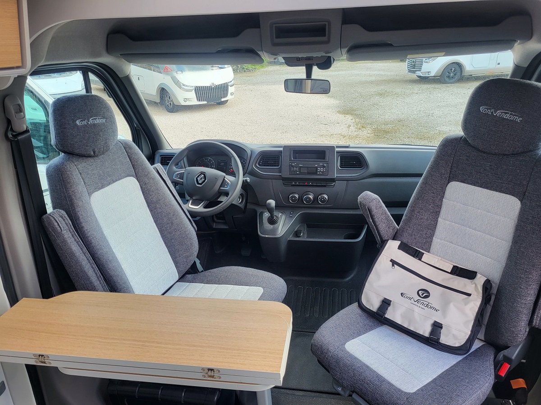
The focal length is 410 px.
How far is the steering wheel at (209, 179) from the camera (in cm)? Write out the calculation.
Endpoints: (189, 144), (225, 209)
Actual size ≈ 36.4 cm
Size in the image = √((225 − 189)² + (209 − 144)²) = 74 px
Depth = focal length × actual size ÷ size in the image = 410 × 36.4 ÷ 74 = 201.7 cm
